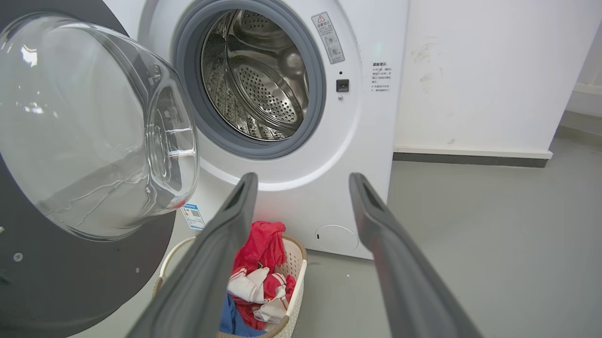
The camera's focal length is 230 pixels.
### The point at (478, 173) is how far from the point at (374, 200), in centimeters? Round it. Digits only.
109

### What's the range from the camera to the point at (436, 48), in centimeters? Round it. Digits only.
82

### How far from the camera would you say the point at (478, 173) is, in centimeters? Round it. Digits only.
93

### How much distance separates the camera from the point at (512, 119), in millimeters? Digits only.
855

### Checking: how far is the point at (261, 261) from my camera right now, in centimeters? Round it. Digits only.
57

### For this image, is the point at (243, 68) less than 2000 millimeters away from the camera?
Yep.

